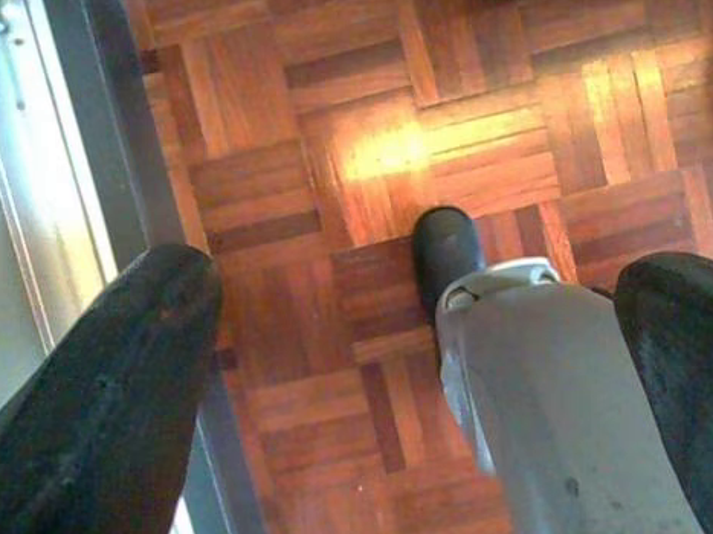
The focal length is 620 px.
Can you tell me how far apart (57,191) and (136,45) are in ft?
0.635

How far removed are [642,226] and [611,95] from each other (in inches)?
5.54

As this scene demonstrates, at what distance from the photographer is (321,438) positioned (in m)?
0.684

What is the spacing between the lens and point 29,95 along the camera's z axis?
54.7cm

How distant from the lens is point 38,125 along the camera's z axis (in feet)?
1.793

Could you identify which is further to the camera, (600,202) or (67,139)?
(600,202)

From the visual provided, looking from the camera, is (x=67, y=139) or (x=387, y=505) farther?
(x=387, y=505)

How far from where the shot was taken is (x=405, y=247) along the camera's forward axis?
0.654 metres

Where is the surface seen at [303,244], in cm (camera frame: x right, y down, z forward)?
(-5.6, -2.4, 66.1)

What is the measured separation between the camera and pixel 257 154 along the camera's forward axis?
0.653 metres

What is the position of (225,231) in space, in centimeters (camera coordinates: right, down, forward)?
(-13.9, -3.8, 66.5)

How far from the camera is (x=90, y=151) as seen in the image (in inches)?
22.03

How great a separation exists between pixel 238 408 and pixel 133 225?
236 millimetres

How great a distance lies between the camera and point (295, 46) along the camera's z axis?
63.5 cm

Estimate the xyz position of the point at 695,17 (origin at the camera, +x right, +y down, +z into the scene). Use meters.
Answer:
(0.346, -0.255, 0.605)

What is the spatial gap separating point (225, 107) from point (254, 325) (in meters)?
0.234

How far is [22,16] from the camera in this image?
0.545 m

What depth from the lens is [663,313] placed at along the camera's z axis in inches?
3.48

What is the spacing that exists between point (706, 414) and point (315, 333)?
601mm

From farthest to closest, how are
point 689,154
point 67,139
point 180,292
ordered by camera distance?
point 689,154, point 67,139, point 180,292

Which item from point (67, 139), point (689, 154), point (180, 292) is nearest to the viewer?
point (180, 292)

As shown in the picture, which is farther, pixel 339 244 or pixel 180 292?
pixel 339 244

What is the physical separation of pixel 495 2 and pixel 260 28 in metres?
0.243
